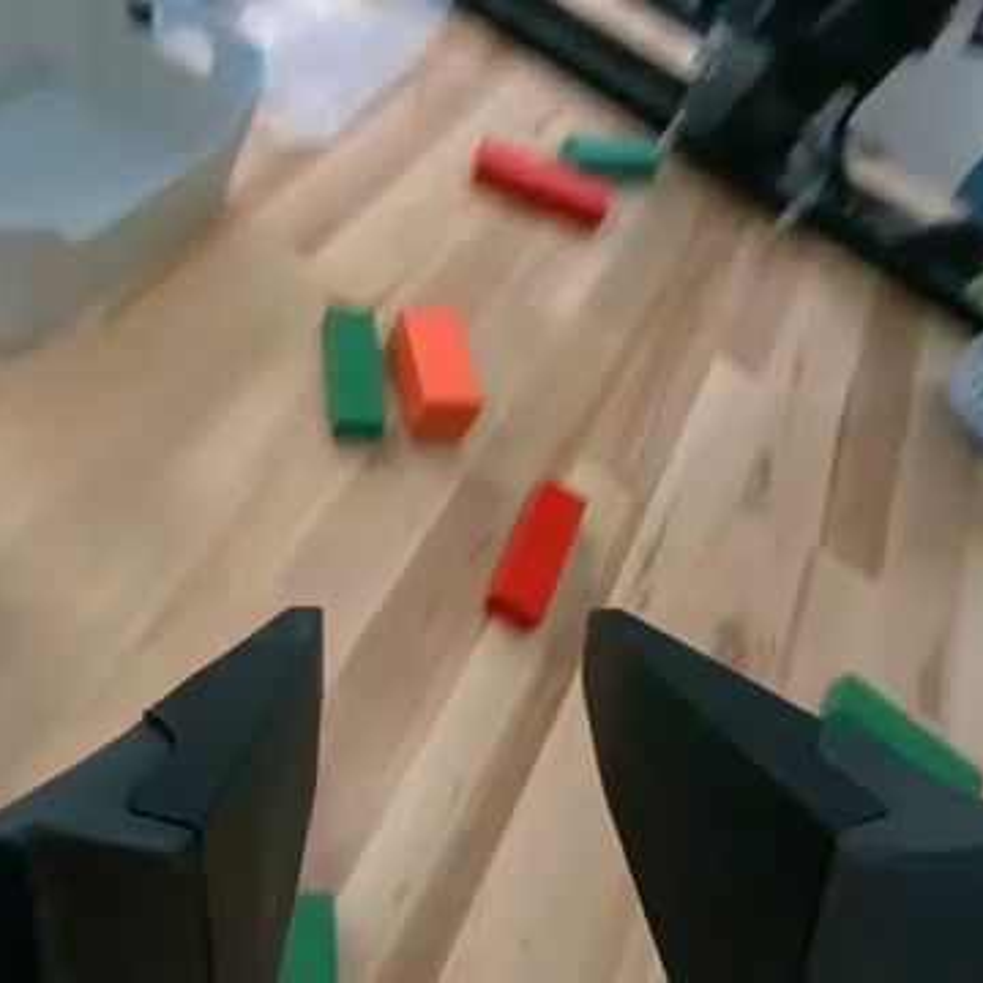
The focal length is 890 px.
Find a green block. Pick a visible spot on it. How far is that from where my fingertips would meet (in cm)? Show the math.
Where the fingertips would meet: pixel (470, 653), depth ≈ 11.0 cm
Green block: pixel (858, 705), depth ≈ 40.7 cm
Ahead = object depth - fingertip depth = 40.7 - 11.0 = 29.7 cm
Right of the fingertips ≈ 20.8 cm
Down from the fingertips ≈ 7.7 cm
Distance = √(ahead² + right² + down²) = √(29.7² + 20.8² + 7.7²) = 37.1 cm
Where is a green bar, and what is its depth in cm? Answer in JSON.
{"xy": [621, 159], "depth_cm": 61.3}
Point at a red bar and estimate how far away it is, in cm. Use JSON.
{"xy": [525, 582], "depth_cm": 38.6}
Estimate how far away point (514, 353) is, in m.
0.483
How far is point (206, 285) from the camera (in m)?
0.441
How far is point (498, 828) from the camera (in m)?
0.332
